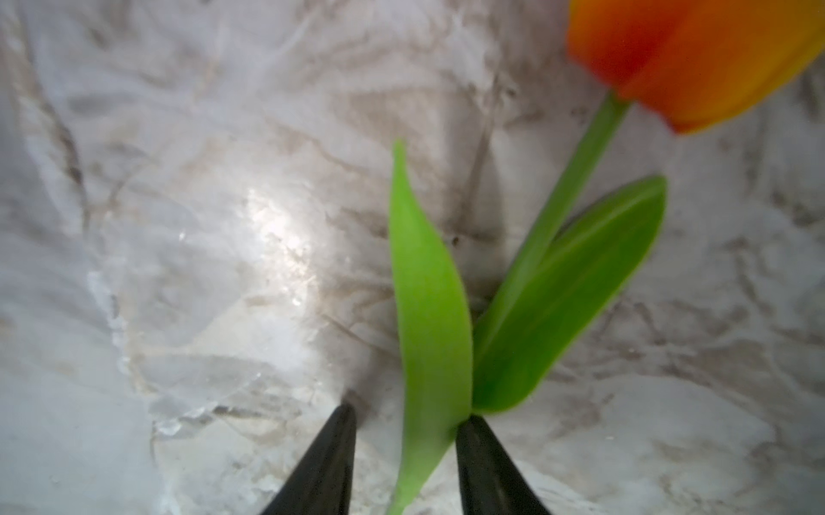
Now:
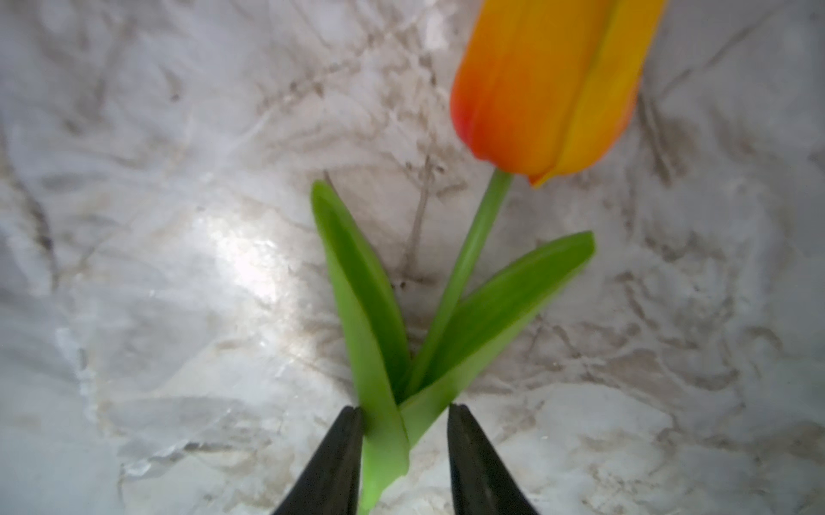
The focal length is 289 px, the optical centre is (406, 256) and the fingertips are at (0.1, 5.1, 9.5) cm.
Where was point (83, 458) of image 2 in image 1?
[117, 412]
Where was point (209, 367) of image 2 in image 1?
[239, 324]
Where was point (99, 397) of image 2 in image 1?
[131, 349]
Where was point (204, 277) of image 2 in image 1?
[235, 221]
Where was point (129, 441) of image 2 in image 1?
[160, 399]
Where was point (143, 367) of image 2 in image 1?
[173, 320]
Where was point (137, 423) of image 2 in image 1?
[167, 380]
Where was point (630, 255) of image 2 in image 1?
[747, 215]
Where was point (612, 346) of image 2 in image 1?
[708, 334]
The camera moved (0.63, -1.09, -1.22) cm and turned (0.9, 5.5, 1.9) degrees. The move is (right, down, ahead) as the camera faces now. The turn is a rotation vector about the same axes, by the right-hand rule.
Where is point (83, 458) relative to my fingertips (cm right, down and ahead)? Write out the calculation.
In image 1: (117, 412)
Lens distortion: small
Without the rotation = (117, 412) rotated by (-0.9, -5.5, -1.9) degrees = (58, 447)
Parallax in x = 58 − 83 = -25 px
Pixels from centre = 58 − 406 = -348 px
Depth = (focal length × move right − pixels from centre × move ahead) / parallax = (289 × 0.63 − (-348) × (-1.22)) / (-25) = (182.07 − 424.56) / (-25) = -242.49 / (-25) = 9.7 cm
Right of the camera ≈ -10.9 cm
Down from the camera ≈ 6.4 cm
Offset = (right, down, depth) − fingertips = (-10.9, 6.4, 9.7) − (0.1, 5.1, 9.5) = (-11.0, 1.3, 0.2) cm
Is that point where the fingertips would close? no
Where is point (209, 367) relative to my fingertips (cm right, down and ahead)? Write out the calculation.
In image 1: (239, 324)
Lens distortion: small, but non-square pixels can throw off triangulation
Depth ≈ 8.9 cm
Right of the camera ≈ -6.1 cm
Down from the camera ≈ 3.2 cm
Offset = (right, down, depth) − fingertips = (-6.1, 3.2, 8.9) − (0.1, 5.1, 9.5) = (-6.2, -1.9, -0.6) cm
Is that point where the fingertips would close? no
